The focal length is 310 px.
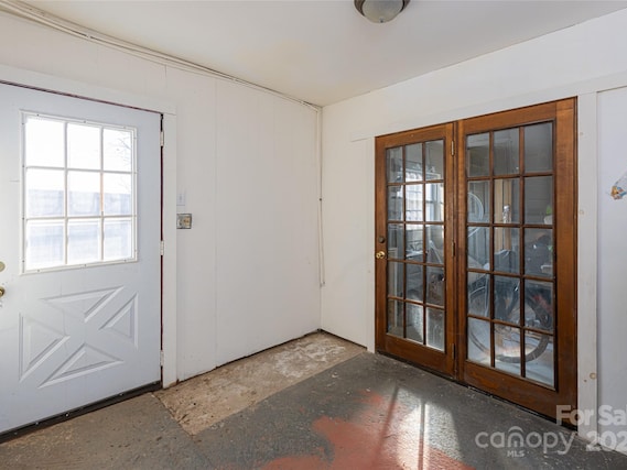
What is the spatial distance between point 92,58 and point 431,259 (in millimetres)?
2929

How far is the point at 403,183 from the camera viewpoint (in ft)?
9.26

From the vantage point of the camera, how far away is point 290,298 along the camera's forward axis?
3369mm

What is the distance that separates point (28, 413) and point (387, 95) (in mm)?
3583

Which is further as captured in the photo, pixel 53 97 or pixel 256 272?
pixel 256 272

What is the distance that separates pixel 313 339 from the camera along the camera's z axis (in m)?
3.45

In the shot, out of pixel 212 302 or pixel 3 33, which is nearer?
pixel 3 33

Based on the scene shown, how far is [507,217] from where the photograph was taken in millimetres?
2228

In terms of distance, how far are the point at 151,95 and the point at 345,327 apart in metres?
2.78

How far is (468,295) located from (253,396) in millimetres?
1838

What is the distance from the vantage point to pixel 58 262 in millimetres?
2057

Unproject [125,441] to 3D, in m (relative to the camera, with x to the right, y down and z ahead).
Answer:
(-1.14, 1.25, 1.91)

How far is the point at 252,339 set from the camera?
3.06 meters

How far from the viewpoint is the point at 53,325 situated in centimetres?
204

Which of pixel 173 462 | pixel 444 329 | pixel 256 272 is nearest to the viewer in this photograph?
pixel 173 462

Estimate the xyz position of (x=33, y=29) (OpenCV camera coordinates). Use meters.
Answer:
(-1.72, -1.26, 1.95)

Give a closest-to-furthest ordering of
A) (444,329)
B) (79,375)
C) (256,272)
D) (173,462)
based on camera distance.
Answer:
(173,462) < (79,375) < (444,329) < (256,272)

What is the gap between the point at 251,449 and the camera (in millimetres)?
1852

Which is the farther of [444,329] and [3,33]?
[444,329]

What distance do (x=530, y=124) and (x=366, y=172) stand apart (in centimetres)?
138

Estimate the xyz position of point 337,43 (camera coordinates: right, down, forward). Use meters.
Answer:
(0.17, -1.35, 2.21)

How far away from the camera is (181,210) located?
2559 mm

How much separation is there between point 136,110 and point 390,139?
2096 mm
